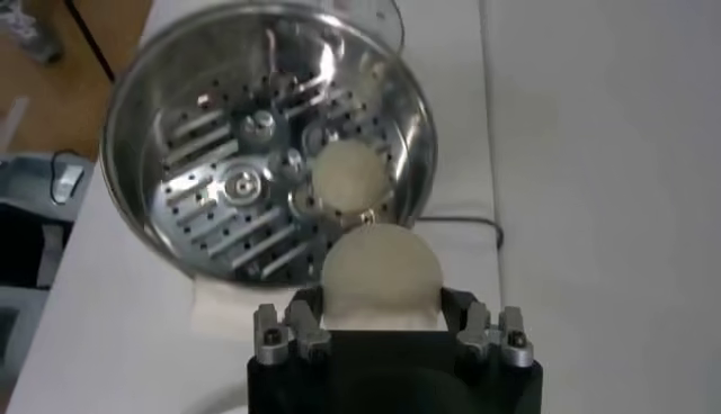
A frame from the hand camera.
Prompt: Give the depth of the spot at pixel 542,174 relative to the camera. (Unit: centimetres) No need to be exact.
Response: The spot at pixel 542,174 lies at roughly 63 centimetres from the camera.

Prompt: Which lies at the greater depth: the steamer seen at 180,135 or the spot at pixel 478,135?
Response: As for the steamer seen at 180,135 and the spot at pixel 478,135, the farther away is the spot at pixel 478,135.

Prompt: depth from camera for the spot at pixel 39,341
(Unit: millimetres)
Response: Relative to the camera, the spot at pixel 39,341 sits at a depth of 429 millimetres.

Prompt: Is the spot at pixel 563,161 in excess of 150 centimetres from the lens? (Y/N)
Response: N.

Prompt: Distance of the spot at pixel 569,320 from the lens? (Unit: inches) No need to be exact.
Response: Relative to the camera, the spot at pixel 569,320 sits at a depth of 22 inches.

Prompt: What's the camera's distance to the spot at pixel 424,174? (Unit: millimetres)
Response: In this image, the depth of the spot at pixel 424,174 is roughly 354 millimetres.

